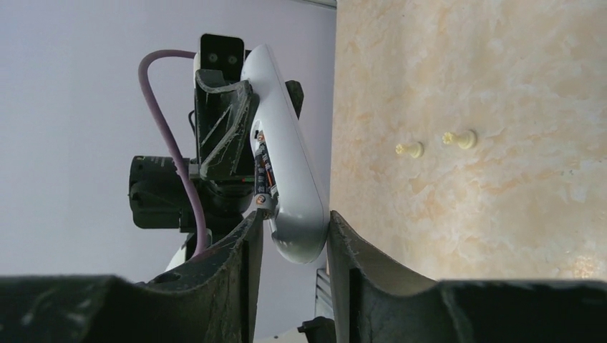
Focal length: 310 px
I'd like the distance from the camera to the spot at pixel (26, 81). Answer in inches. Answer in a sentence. Looking through the camera, the spot at pixel (26, 81) is about 24.3 in away.
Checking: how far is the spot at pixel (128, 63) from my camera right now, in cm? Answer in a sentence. From the lens, the spot at pixel (128, 63) is about 67.7 cm away.
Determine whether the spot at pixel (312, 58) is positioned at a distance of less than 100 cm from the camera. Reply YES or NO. YES.
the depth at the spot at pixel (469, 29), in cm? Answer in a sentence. The spot at pixel (469, 29) is at a depth of 39.8 cm.
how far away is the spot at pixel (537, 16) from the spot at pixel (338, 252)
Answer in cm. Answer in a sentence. The distance of the spot at pixel (338, 252) from the spot at pixel (537, 16) is about 36.7 cm.
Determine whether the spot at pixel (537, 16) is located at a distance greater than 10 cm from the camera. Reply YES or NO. YES.
